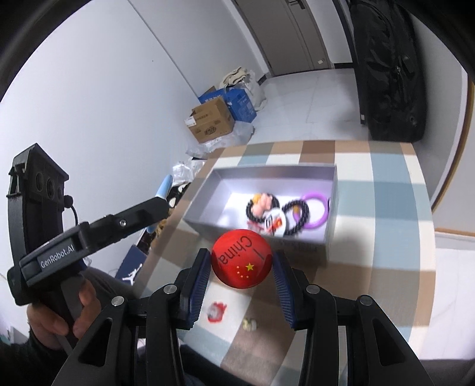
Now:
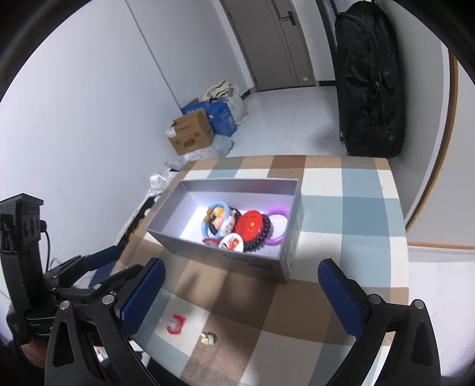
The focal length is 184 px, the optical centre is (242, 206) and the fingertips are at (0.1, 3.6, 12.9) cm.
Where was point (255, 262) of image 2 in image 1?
[300, 247]
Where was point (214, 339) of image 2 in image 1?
[256, 325]
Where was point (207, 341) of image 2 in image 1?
[249, 326]
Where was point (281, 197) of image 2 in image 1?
[318, 182]
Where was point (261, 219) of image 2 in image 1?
[299, 205]
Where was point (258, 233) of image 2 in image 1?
[297, 219]
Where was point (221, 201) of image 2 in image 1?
[256, 188]
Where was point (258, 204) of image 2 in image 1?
[294, 189]
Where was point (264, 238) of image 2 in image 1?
[304, 223]
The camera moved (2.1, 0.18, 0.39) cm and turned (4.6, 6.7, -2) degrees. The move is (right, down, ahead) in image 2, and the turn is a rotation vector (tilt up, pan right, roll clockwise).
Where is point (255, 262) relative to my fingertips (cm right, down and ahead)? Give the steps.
Match in image 1: (300, 247)
Lens distortion: too large to triangulate
Depth by eye ≈ 15.4 cm
Right of the camera ≈ 1.1 cm
Down from the camera ≈ 4.9 cm
Offset = (right, down, depth) − fingertips = (1.1, 4.9, 15.4) − (0.1, 3.6, 12.9) = (1.0, 1.3, 2.5) cm
Between the fingers? no
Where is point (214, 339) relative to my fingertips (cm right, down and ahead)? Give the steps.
Match in image 1: (256, 325)
Lens distortion: too large to triangulate
Depth by eye ≈ 15.5 cm
Right of the camera ≈ -3.0 cm
Down from the camera ≈ 14.1 cm
Offset = (right, down, depth) − fingertips = (-3.0, 14.1, 15.5) − (0.1, 3.6, 12.9) = (-3.1, 10.5, 2.6) cm
Between the fingers? no
